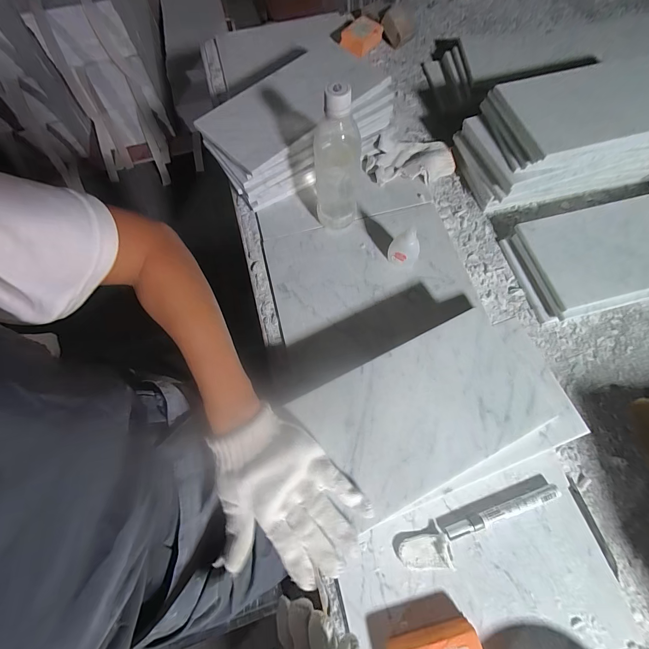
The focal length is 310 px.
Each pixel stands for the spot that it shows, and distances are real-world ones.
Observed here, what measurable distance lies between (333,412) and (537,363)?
0.846ft

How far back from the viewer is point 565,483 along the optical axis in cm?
38.6

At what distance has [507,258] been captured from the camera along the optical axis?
512mm

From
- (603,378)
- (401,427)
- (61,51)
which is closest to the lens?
(401,427)

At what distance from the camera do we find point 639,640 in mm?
333

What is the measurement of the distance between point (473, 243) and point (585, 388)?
0.271m

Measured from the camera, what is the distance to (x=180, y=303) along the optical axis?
31.7 centimetres

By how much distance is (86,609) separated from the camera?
17.5cm

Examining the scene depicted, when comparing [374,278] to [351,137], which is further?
[374,278]

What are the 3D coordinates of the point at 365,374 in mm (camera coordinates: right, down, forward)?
(48, 59, 367)

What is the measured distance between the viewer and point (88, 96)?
1302mm

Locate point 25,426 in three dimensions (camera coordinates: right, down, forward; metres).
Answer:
(-0.160, 0.055, 0.165)

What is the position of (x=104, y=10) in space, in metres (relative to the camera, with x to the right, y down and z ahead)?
(-0.820, -1.170, 1.150)

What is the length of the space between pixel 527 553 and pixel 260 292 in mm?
489

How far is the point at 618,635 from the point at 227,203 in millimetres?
1850

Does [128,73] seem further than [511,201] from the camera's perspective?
Yes

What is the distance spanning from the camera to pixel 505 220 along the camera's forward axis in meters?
0.541

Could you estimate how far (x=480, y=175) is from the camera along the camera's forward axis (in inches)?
20.89

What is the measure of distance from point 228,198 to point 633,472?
1.741m

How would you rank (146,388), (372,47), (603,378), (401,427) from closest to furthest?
1. (401,427)
2. (146,388)
3. (603,378)
4. (372,47)

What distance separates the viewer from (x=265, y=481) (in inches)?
11.49

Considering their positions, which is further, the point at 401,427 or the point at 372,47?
the point at 372,47

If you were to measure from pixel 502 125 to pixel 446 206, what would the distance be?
137 mm
